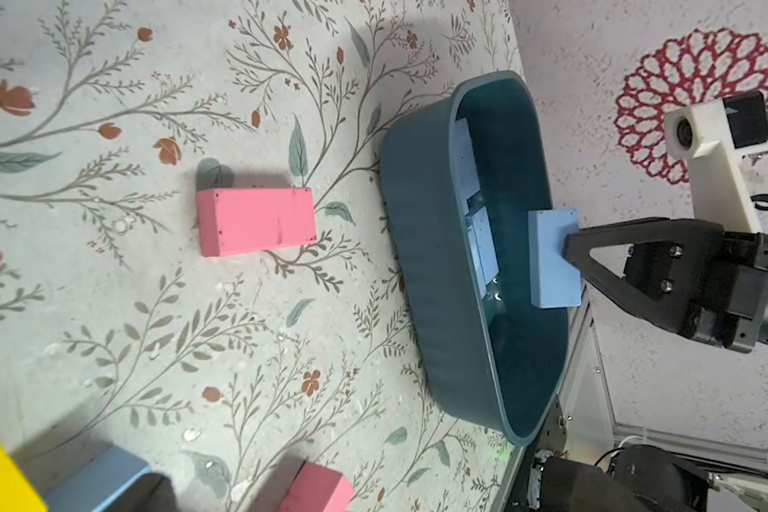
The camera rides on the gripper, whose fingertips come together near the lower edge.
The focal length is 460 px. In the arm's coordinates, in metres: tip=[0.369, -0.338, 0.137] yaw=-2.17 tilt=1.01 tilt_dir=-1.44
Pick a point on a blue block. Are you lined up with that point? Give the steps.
Blue block: pixel (554, 257)
Where the gripper would land if lowered straight down: (119, 403)
Gap right in the image ≈ 0.229 m
Gap up in the image ≈ 0.063 m
Image right, in the arm's axes = (cos(yaw), sin(yaw)) = (cos(-2.17), sin(-2.17)) = (-0.564, -0.826)
Image up, in the arm's axes = (-sin(yaw), cos(yaw)) = (0.826, -0.564)
Move = gap right × image right + gap up × image up = 0.229 × (-0.564, -0.826) + 0.063 × (0.826, -0.564) = (-0.077, -0.225) m
New position = tip + move = (0.369, -0.338) + (-0.077, -0.225) = (0.292, -0.563) m
Distance to move = √((-0.077)² + (-0.225)²) = 0.238 m
Lined up (within 0.02 m)? 0.238 ≥ 0.02, so no
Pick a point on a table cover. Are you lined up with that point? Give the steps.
Table cover: pixel (116, 114)
Where the gripper would land if lowered straight down: (119, 403)
Gap right in the image ≈ -0.010 m
Gap up in the image ≈ 0.110 m
Image right, in the arm's axes = (cos(yaw), sin(yaw)) = (cos(-2.17), sin(-2.17)) = (-0.564, -0.826)
Image up, in the arm's axes = (-sin(yaw), cos(yaw)) = (0.826, -0.564)
Move = gap right × image right + gap up × image up = -0.010 × (-0.564, -0.826) + 0.110 × (0.826, -0.564) = (0.097, -0.054) m
New position = tip + move = (0.369, -0.338) + (0.097, -0.054) = (0.466, -0.392) m
Distance to move = √(0.097² + (-0.054)²) = 0.111 m
Lined up (within 0.02 m)? 0.111 ≥ 0.02, so no
